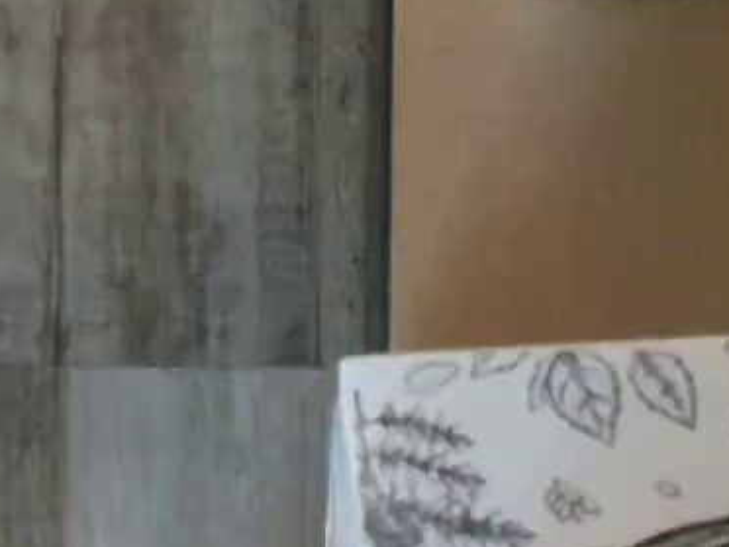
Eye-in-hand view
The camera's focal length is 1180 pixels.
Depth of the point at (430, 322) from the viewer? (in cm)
31.9 cm

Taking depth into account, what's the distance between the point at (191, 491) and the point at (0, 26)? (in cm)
16.9 cm

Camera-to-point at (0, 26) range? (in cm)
40.0 cm

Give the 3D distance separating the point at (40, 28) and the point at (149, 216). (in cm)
7.5 cm

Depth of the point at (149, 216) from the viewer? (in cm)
39.2 cm

